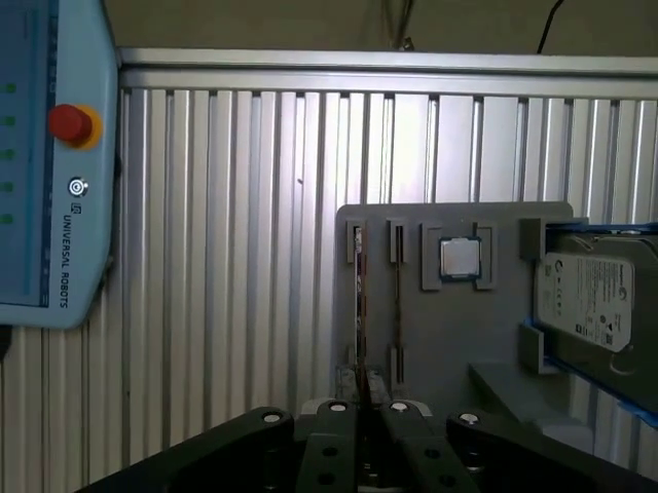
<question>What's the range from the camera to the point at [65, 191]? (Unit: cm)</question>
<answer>33.6 cm</answer>
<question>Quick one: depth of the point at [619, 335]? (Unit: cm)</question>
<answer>24.7 cm</answer>
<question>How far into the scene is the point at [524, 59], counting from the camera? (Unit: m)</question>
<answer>0.349 m</answer>
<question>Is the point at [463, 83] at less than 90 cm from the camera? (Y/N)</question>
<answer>Y</answer>
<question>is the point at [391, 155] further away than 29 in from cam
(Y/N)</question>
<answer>N</answer>
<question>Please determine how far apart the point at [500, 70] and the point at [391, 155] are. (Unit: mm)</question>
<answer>120 mm</answer>
